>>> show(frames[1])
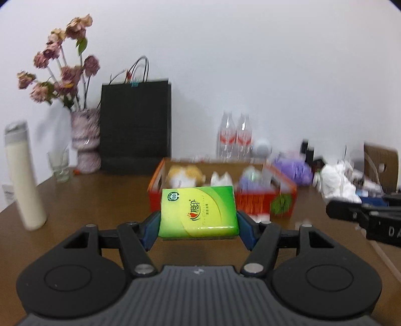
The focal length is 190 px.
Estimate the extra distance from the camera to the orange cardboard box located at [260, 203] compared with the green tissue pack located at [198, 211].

23.4 centimetres

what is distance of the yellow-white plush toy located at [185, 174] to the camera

50.9 centimetres

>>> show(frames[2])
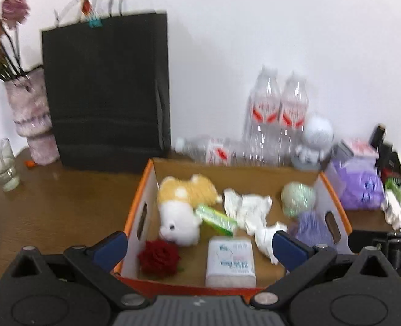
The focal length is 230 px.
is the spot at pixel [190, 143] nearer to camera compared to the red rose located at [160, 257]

no

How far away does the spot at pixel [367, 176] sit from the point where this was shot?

40.4 centimetres

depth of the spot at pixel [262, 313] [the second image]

5.0 centimetres

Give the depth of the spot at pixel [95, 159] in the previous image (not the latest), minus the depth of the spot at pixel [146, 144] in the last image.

19.1 centimetres

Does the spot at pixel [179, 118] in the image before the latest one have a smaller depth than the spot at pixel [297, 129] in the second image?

no

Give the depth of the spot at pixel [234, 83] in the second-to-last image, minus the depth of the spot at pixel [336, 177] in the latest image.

24.4 centimetres

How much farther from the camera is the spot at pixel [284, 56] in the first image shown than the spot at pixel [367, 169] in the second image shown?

21.6 centimetres

